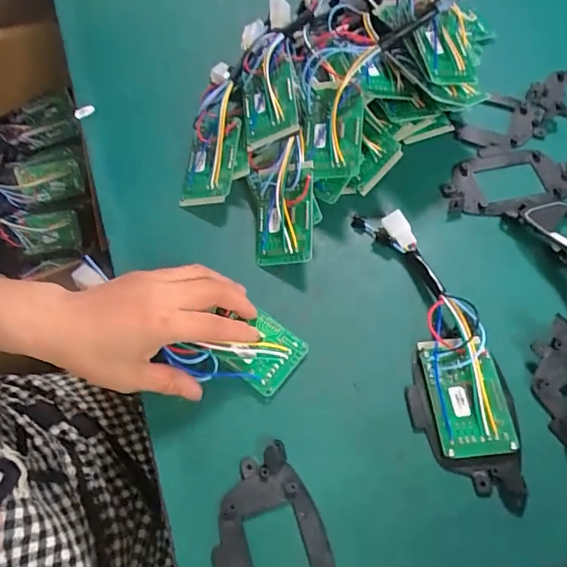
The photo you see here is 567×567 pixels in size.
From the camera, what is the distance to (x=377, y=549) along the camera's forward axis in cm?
32.8

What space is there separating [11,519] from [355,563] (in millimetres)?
217

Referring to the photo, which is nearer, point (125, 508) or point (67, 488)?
point (67, 488)

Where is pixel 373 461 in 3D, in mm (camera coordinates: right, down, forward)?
(61, 120, 341)

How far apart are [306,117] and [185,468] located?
296 mm

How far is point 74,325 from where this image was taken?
312 mm

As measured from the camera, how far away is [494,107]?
475mm

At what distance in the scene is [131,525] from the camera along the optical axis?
0.465 metres

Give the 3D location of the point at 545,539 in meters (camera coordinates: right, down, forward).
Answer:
(0.162, 0.159, 0.314)

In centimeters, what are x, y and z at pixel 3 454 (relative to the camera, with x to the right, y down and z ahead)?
(-18.1, 11.1, 32.2)

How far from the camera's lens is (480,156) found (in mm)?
457

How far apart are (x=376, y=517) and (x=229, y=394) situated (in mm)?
128

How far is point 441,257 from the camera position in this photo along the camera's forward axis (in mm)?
416

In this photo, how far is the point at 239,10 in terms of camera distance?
1.956 feet

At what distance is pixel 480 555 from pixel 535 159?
13.19 inches

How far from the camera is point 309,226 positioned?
395 mm

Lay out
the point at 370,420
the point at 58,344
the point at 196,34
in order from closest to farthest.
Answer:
the point at 58,344, the point at 370,420, the point at 196,34

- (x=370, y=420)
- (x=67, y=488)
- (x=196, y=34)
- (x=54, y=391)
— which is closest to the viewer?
(x=370, y=420)

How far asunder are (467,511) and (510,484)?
0.033 meters

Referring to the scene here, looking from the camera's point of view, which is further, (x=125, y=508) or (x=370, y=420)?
(x=125, y=508)

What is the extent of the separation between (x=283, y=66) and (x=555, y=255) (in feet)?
0.908

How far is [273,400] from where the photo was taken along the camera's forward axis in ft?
1.171

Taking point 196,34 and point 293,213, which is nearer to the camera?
point 293,213
